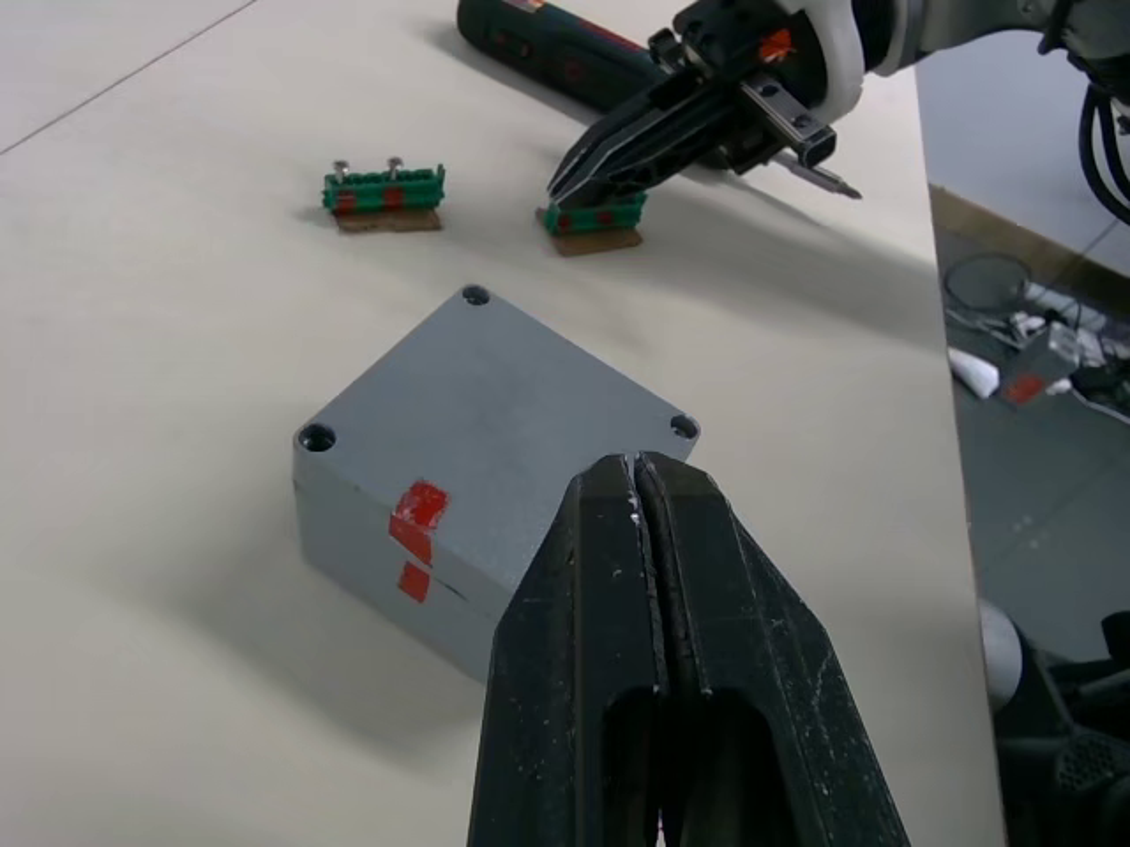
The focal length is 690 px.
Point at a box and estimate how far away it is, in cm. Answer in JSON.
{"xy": [380, 532], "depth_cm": 15.3}
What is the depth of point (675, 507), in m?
0.07
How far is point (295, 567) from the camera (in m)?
0.18
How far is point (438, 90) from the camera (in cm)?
33.8
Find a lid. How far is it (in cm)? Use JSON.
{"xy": [504, 404], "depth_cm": 17.2}
